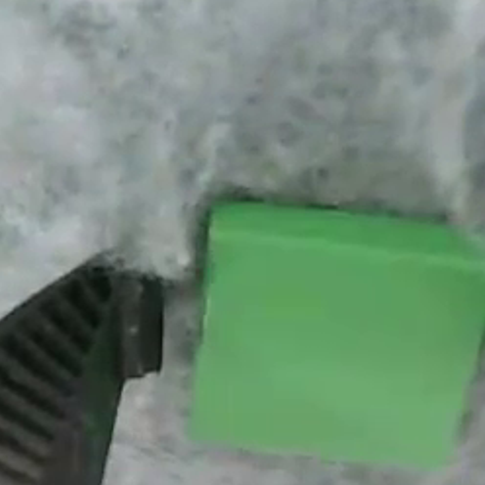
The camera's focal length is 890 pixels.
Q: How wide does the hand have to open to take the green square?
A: 1.4 in
